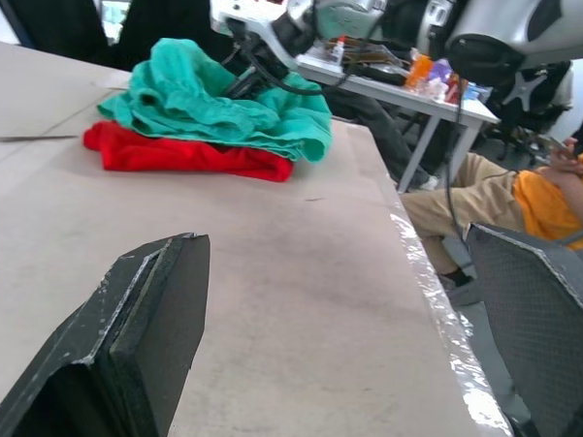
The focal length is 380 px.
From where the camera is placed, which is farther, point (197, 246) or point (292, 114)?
point (292, 114)

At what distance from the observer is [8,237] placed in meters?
0.242

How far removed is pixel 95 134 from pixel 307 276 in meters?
0.238

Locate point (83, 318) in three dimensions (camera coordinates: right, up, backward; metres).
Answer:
(-0.033, -0.016, -0.062)

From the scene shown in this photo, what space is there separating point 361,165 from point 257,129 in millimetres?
155

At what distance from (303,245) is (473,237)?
0.216m

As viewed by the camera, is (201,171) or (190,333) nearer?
(190,333)

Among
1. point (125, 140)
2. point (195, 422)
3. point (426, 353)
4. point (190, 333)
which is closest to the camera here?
point (190, 333)

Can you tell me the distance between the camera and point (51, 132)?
370 mm

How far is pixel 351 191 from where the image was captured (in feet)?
1.379

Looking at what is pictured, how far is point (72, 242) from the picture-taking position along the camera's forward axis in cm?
25.1

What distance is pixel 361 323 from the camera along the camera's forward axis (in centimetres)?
25.1

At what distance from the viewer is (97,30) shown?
3.179 ft

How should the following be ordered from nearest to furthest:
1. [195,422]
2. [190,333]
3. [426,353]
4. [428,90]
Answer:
[190,333]
[195,422]
[426,353]
[428,90]

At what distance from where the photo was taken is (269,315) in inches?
9.38

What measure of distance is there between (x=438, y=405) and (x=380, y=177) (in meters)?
0.309

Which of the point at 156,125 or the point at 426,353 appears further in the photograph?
the point at 156,125

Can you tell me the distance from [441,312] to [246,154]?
0.226 m

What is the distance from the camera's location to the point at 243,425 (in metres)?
0.177

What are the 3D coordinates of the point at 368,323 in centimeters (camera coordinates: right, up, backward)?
(5.1, -6.9, -25.2)

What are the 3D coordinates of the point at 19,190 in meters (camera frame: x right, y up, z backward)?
(-0.201, 0.021, -0.285)

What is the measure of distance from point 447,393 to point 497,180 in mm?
1273

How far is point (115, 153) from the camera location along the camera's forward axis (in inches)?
13.01
